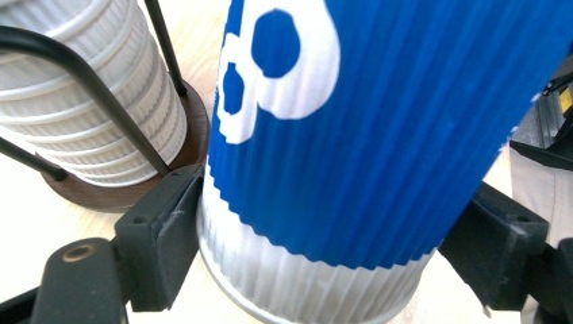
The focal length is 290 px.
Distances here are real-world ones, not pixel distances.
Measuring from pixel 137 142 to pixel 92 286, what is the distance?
9.3 centimetres

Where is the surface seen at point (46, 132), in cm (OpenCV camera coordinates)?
(-9.7, -1.2, 11.7)

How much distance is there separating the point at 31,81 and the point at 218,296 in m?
0.135

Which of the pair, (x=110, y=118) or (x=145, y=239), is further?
(x=110, y=118)

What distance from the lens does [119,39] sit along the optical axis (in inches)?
4.23

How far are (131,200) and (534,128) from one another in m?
1.242

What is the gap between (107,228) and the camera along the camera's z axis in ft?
0.582

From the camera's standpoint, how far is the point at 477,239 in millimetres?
67

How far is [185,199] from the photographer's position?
7.8cm

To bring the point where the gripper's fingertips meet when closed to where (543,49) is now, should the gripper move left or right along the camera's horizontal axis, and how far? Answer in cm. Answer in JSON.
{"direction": "right", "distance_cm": 2.7}

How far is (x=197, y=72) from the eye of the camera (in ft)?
0.766

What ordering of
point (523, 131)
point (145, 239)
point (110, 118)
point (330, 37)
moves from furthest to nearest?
point (523, 131), point (110, 118), point (145, 239), point (330, 37)

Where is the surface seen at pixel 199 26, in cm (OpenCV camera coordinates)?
(-7.7, -11.9, 25.5)

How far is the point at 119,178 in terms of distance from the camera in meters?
0.167

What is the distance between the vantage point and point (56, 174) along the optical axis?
17.2 centimetres

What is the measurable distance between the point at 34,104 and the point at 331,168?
0.366ft

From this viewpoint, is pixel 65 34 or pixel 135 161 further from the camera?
pixel 135 161

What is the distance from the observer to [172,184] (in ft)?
0.277

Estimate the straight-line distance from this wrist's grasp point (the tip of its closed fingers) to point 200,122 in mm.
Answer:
119

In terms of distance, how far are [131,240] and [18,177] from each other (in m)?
0.183

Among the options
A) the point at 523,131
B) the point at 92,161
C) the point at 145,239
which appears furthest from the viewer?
the point at 523,131

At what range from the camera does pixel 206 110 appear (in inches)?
8.62

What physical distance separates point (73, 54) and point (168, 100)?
7.4cm

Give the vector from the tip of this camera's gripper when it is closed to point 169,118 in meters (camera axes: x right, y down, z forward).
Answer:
(-0.076, -0.032, 0.052)

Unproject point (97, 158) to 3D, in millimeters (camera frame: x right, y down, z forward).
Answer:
(-93, -2, 143)

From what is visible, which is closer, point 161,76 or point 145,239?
point 145,239

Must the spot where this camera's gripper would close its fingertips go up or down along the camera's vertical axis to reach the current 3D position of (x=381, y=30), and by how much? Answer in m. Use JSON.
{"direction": "up", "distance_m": 0.025}
